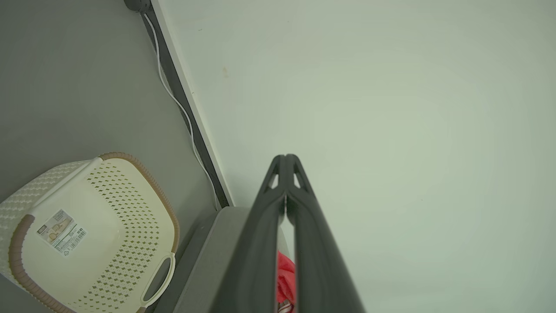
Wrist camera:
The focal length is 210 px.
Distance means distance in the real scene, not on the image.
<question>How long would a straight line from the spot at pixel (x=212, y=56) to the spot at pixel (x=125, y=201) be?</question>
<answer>417 mm</answer>
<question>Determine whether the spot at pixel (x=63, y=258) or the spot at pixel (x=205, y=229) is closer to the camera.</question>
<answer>I'd say the spot at pixel (x=63, y=258).</answer>
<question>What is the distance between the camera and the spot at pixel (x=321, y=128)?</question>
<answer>It's roughly 658 mm from the lens.</answer>
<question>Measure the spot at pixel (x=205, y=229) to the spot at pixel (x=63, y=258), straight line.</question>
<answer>Somewhere around 347 mm.</answer>
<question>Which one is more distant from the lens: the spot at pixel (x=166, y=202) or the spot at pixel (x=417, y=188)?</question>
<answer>That's the spot at pixel (x=417, y=188).</answer>
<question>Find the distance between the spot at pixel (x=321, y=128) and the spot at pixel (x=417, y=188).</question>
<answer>approx 407 mm</answer>
